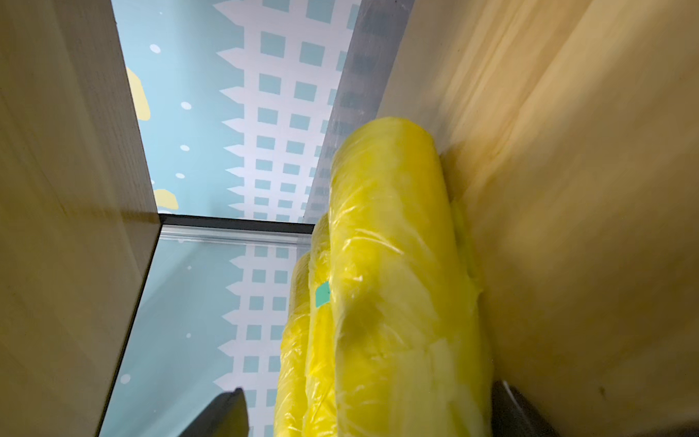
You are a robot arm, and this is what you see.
The outermost yellow roll at pixel 390,297 appears at a camera distance of 91 mm.
Along the camera's viewing axis, the surface at 638,358 is 67 mm out.
The real-world distance between the outermost yellow roll at pixel 390,297 and the surface at 51,166 is approximately 155 mm.
